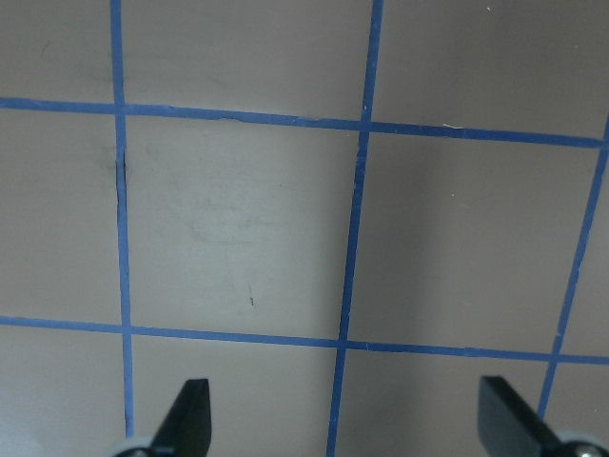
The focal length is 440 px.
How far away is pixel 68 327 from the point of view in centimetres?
48.7

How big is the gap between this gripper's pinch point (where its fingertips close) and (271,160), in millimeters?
310

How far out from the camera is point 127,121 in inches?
16.96

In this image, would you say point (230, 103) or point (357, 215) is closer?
point (230, 103)

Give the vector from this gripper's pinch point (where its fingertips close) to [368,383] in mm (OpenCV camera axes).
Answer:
(57, 120, 343)

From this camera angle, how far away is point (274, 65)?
417 millimetres

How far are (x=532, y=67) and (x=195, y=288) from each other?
1.322 ft

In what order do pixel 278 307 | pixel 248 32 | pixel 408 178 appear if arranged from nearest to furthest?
pixel 248 32, pixel 408 178, pixel 278 307

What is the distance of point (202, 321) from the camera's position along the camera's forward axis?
485 mm

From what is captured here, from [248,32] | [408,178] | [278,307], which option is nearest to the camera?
[248,32]

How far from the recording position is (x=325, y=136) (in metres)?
0.434

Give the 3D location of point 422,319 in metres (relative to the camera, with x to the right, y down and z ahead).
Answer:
(0.125, 0.101, 0.483)

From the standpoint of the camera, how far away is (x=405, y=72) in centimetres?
41.8

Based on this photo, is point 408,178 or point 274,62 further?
point 408,178

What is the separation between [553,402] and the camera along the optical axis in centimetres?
50.9

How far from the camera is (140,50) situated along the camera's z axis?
0.414 meters

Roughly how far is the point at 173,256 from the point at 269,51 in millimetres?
229

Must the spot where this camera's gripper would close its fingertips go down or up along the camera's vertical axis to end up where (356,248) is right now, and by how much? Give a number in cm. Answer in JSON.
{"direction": "up", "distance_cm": 3.6}

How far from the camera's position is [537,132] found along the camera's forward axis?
43.2 centimetres

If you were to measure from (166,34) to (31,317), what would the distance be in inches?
13.25

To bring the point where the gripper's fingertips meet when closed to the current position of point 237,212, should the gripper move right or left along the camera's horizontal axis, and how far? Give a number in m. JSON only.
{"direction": "left", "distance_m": 0.085}

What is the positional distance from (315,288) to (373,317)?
73 millimetres

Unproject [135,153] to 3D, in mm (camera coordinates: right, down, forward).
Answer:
(-173, -74, 439)

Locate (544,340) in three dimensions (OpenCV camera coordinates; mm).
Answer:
(263, 126, 489)

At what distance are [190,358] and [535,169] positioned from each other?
16.47 inches

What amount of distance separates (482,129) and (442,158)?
4.7cm

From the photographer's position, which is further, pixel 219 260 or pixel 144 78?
pixel 219 260
